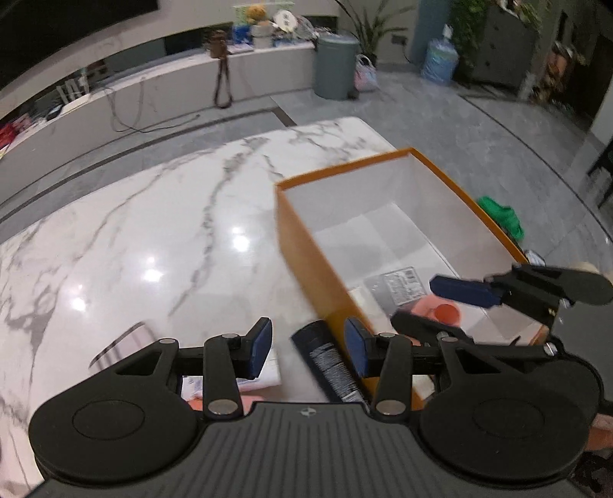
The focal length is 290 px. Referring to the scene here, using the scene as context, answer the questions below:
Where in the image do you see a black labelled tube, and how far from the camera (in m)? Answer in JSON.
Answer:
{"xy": [330, 364], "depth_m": 0.281}

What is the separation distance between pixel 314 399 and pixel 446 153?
1409mm

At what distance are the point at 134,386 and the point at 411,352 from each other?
0.085 metres

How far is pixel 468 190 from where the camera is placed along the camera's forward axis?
3.713 feet

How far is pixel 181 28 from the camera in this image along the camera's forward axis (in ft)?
3.810

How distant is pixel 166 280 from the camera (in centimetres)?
36.3

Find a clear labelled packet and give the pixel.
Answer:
(399, 285)

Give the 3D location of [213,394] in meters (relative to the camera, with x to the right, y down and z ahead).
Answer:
(-0.024, 0.036, 0.065)

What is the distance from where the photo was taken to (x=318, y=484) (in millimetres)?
39

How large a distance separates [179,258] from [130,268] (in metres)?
0.083

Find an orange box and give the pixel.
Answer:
(307, 268)

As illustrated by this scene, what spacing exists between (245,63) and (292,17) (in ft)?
1.600

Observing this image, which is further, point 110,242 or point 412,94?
point 412,94

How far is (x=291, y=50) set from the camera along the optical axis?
1.388 m

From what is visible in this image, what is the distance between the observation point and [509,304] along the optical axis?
0.158m

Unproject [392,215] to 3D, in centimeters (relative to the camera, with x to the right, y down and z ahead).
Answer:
(13.5, -6.5, 44.1)

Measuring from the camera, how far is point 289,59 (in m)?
1.431

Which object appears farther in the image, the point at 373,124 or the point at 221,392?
the point at 373,124

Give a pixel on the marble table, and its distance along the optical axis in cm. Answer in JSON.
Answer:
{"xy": [153, 230], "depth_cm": 41.3}

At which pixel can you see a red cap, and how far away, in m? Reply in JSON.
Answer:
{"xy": [446, 312], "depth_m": 0.273}

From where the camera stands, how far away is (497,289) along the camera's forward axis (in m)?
0.161

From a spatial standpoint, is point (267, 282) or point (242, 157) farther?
point (242, 157)
